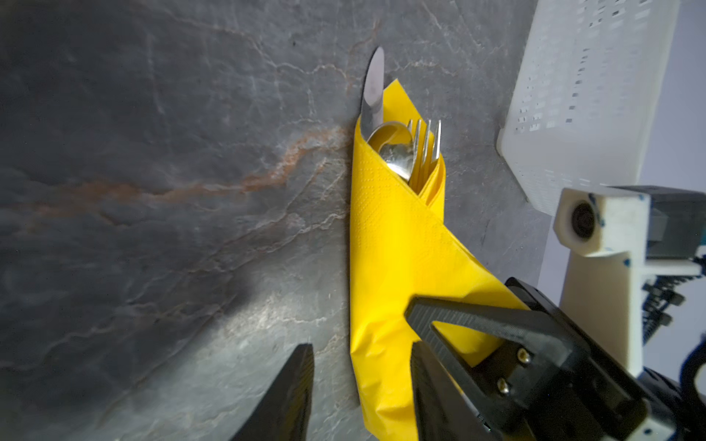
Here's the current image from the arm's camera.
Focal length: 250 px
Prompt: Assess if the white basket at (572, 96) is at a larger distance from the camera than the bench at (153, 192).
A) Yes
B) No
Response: A) Yes

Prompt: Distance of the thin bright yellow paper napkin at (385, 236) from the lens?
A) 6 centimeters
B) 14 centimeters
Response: B) 14 centimeters

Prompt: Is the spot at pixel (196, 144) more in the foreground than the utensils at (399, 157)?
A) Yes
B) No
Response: A) Yes

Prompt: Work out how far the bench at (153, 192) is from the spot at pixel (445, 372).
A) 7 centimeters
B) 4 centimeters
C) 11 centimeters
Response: C) 11 centimeters

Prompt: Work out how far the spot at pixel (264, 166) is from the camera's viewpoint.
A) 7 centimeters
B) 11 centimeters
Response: B) 11 centimeters

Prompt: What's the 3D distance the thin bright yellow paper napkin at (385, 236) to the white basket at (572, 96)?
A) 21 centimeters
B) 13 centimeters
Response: A) 21 centimeters

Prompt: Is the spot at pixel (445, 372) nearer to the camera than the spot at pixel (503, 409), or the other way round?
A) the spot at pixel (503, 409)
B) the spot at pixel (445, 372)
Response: B) the spot at pixel (445, 372)

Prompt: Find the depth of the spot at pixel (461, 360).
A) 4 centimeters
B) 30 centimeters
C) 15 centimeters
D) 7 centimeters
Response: C) 15 centimeters

